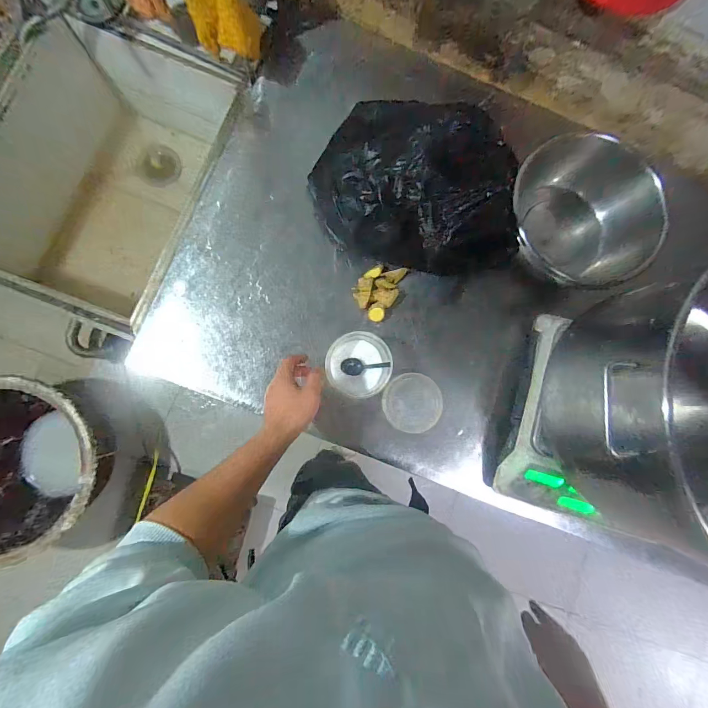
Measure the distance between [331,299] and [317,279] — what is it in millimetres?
46

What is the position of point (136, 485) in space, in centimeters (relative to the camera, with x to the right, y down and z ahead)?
(-81.3, 49.2, 131.7)

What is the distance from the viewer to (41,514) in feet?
3.91

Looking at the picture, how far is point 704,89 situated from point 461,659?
2.957 feet

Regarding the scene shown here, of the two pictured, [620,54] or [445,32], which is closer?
[620,54]

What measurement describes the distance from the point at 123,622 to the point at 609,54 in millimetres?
984

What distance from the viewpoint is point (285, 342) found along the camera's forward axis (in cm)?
65.8

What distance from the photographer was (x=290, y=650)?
0.578ft

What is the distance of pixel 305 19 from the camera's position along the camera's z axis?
708 millimetres

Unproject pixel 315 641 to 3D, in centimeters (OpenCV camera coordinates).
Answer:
(-2.1, 15.3, 18.7)

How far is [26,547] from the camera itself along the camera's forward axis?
1053 mm

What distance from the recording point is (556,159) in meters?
0.61

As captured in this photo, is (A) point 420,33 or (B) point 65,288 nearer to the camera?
(A) point 420,33

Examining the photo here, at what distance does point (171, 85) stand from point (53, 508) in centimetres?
136.2

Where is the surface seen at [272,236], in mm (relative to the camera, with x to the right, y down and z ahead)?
(-154, -223, 668)

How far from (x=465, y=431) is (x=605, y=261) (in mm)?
422

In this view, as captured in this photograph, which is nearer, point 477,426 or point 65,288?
point 477,426

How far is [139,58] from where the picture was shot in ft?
2.46

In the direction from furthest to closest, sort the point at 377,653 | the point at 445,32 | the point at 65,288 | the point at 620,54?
the point at 65,288 → the point at 445,32 → the point at 620,54 → the point at 377,653

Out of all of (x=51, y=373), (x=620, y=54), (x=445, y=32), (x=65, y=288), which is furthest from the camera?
(x=51, y=373)

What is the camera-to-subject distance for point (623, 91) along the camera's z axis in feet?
2.17

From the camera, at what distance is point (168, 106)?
850mm

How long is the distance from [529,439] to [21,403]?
1572mm
